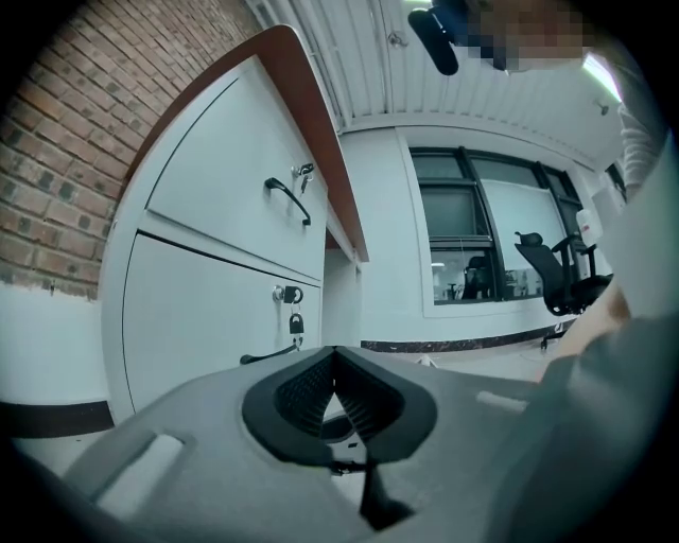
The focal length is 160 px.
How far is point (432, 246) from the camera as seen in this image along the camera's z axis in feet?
5.20

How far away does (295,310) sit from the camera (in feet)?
0.76

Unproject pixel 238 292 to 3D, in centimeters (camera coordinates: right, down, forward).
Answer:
(-8.7, 2.0, 13.2)

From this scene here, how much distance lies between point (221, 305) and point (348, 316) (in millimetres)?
748

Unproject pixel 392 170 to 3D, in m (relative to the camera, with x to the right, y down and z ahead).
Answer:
(0.645, -1.129, 1.581)

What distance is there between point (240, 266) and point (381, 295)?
52.54 inches

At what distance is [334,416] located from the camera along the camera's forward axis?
18.4cm

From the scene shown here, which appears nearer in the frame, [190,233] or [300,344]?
[190,233]

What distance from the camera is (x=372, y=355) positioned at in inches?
3.46

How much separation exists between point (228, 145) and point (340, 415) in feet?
1.14

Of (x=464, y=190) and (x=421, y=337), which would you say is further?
(x=464, y=190)

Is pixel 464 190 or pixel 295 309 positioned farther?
pixel 464 190

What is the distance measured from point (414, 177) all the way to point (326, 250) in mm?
1403

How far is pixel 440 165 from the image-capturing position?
6.023 ft

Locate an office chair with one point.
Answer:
(557, 275)

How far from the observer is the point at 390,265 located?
1385 mm

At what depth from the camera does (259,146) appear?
0.15 meters

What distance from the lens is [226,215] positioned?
117 mm
